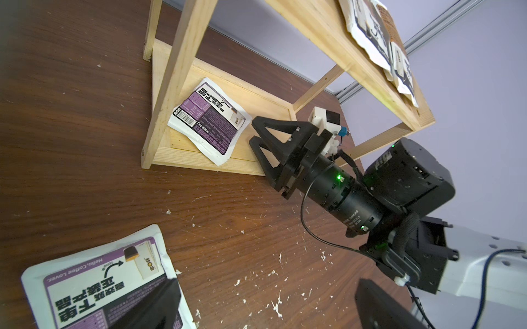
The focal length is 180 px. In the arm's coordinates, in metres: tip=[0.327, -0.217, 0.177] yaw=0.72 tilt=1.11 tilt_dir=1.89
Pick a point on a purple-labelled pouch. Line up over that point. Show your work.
Purple-labelled pouch: pixel (206, 119)
Going straight down, the gripper lands at: (174, 280)
Gap right in the picture ≈ -0.011 m (measured parallel to the ground, though from here the point appears right of the landing spot)
Gap up in the picture ≈ 0.184 m
Picture right, in the arm's axes = (cos(yaw), sin(yaw)) = (cos(0.72), sin(0.72)) = (0.752, 0.659)
Picture up, in the arm's axes = (-sin(yaw), cos(yaw)) = (-0.659, 0.752)
Move = gap right × picture right + gap up × picture up = -0.011 × (0.752, 0.659) + 0.184 × (-0.659, 0.752) = (-0.130, 0.131) m
Goal = tip + move = (0.327, -0.217) + (-0.130, 0.131) = (0.197, -0.086) m
Distance to move = √((-0.130)² + 0.131²) = 0.185 m
Already lined up (within 0.02 m)? 0.185 ≥ 0.02, so no
